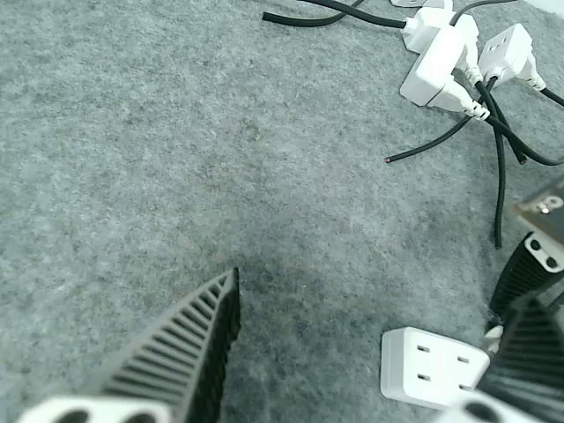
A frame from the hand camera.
<question>Which is nearest the camera out of the point at (x=246, y=404) and the point at (x=549, y=281)?</question>
<answer>the point at (x=246, y=404)</answer>
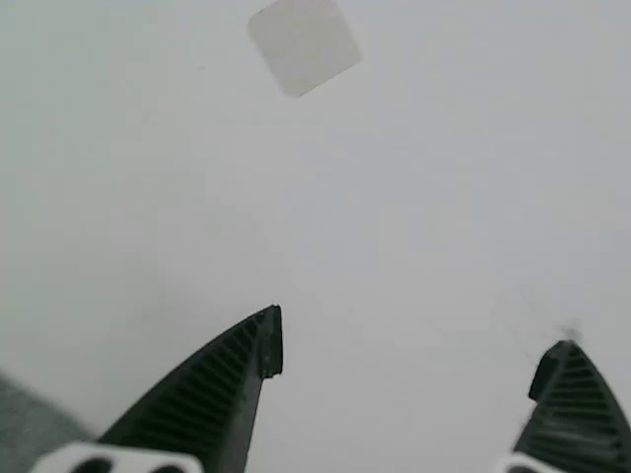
<question>Which is nearest the camera out of the point at (x=312, y=369) and the point at (x=259, y=213)?</question>
<answer>the point at (x=259, y=213)</answer>
